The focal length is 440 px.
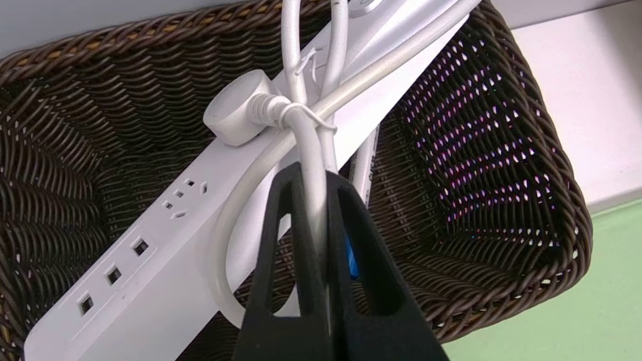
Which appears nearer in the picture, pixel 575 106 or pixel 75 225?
pixel 75 225

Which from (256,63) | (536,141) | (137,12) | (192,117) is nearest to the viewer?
(137,12)

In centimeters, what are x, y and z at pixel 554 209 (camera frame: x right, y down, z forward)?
(12.6, 1.6, 25.1)

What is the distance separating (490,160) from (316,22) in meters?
0.136

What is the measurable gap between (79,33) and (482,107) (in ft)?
0.784

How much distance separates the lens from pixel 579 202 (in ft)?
0.809

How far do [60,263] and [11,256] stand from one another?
0.120ft

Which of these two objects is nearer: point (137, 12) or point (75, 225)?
point (137, 12)

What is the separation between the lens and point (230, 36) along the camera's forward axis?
25.3cm

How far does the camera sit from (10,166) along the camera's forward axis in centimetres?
22.0

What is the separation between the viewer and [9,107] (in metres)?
0.224

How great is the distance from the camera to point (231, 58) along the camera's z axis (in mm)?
267

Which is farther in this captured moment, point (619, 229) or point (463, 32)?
point (619, 229)

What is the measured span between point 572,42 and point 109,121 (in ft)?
1.293

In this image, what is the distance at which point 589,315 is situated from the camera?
13.15 inches

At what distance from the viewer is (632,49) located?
1.379 feet

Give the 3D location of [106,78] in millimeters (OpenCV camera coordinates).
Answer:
(-125, -60, 247)

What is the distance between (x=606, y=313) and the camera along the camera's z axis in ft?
1.104

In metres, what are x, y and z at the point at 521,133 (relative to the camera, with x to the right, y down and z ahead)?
(0.113, -0.026, 0.261)

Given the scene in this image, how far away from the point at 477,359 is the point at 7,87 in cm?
33.9

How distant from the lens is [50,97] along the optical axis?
0.241 meters

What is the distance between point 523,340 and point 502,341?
0.62 inches

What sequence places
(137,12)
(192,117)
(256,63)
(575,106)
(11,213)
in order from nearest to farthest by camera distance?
(11,213), (137,12), (256,63), (192,117), (575,106)
